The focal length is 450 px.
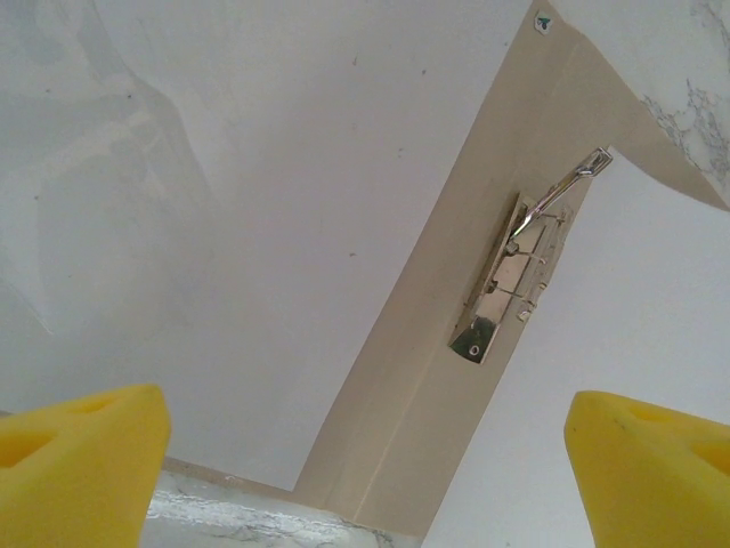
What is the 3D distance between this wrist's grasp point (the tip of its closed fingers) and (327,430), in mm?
141

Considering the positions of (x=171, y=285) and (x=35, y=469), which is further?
(x=171, y=285)

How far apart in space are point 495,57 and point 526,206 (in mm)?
84

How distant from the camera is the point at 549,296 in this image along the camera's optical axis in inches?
10.94

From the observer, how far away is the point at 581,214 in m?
0.283

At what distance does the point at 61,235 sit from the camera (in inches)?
6.72

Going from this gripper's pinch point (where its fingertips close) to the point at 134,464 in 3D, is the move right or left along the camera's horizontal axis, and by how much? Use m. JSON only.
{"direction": "left", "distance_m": 0.044}

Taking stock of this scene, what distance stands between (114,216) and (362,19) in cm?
14.3

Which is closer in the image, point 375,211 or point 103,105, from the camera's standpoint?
point 103,105

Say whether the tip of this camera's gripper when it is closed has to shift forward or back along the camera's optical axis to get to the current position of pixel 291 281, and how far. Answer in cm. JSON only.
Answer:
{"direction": "forward", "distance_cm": 11.4}

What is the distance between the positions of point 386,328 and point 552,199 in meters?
0.113

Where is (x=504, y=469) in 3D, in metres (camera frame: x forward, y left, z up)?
(0.278, -0.089, -0.124)

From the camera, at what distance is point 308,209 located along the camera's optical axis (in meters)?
0.210

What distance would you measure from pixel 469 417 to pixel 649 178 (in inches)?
8.20

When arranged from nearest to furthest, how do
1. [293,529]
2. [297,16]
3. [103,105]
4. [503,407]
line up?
[103,105] → [297,16] → [293,529] → [503,407]

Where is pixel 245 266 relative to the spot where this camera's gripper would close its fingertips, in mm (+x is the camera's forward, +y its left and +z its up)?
(105, 54, 32)

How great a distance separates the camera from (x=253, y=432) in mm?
209

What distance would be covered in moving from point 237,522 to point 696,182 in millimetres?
380

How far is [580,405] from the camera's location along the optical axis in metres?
0.089

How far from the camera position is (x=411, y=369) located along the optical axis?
241 millimetres

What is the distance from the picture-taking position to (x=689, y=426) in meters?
0.074

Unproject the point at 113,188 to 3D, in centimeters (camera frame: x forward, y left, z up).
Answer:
(17.6, 10.0, 3.3)

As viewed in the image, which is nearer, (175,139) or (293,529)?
(175,139)

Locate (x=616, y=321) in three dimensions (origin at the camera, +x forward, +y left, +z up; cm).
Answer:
(30.8, -17.6, -3.4)

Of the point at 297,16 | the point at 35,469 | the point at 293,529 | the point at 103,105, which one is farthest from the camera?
the point at 293,529

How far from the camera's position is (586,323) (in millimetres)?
295

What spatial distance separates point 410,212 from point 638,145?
18.4 centimetres
